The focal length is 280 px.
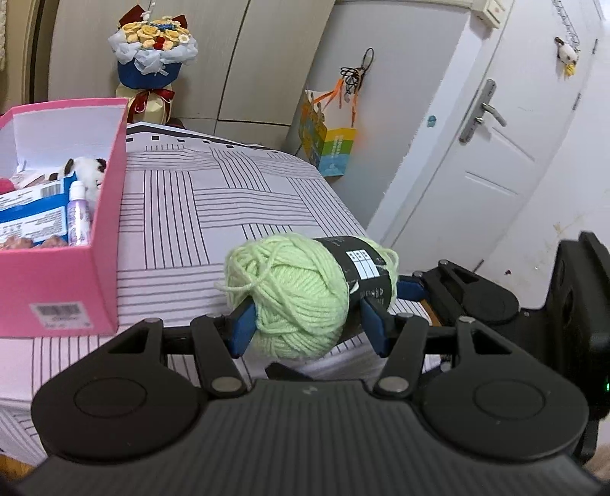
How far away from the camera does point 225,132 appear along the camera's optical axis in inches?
44.45

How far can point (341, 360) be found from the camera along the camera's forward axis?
0.869 ft

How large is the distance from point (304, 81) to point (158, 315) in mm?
1176

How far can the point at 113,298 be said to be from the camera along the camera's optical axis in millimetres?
207

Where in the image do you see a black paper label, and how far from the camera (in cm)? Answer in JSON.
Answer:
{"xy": [341, 252], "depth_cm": 16.5}

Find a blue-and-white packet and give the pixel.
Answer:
(32, 213)

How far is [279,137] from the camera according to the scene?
1.28 meters

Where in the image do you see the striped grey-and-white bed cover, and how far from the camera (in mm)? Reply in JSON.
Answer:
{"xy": [214, 213], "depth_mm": 373}

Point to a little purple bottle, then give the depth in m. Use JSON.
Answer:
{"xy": [77, 217], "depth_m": 0.192}

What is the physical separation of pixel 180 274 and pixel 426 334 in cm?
26.2

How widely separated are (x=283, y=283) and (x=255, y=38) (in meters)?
1.10

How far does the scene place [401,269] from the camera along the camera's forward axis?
112.4 cm

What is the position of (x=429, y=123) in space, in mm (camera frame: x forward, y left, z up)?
(683, -331, 303)

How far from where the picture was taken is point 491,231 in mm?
1221

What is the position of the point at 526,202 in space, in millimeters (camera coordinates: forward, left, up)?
(1183, -1164, 175)

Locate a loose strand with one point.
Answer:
[232,287]

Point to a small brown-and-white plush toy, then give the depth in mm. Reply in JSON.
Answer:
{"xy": [86, 169], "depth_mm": 235}

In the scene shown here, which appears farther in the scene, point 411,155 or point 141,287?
point 411,155

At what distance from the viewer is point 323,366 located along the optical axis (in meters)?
0.25

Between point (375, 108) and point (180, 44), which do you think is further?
point (375, 108)

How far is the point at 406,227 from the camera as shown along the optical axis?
93.9cm

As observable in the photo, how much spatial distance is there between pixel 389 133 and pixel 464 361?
0.81m

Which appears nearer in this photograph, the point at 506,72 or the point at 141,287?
the point at 141,287
